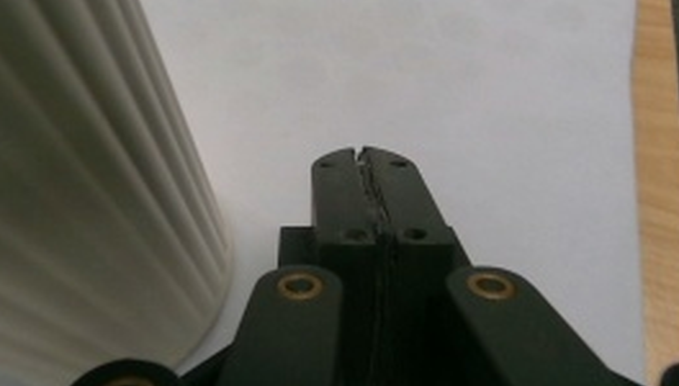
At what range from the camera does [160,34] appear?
152 mm

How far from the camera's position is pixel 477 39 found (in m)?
0.153

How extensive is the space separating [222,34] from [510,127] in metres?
0.081

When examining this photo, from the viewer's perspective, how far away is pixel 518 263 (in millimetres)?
127

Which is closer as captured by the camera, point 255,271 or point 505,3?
point 255,271

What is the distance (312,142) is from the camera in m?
0.139

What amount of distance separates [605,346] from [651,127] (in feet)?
0.190

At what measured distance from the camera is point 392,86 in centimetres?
14.6

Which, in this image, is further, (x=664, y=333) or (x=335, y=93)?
(x=335, y=93)

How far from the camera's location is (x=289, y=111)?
0.142 metres

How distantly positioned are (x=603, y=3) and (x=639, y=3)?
10mm

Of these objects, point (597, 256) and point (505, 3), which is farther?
point (505, 3)

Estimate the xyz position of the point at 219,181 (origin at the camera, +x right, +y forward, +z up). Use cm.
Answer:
(-2.9, 13.4, 0.3)

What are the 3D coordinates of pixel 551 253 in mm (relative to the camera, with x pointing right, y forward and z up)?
(47, 128, -13)

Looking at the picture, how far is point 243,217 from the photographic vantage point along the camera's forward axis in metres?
0.130

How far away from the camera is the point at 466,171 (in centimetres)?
13.6

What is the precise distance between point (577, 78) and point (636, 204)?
3.7 cm

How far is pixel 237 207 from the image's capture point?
0.429 ft

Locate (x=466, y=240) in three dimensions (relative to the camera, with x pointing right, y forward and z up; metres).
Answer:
(0.029, 0.129, -0.011)
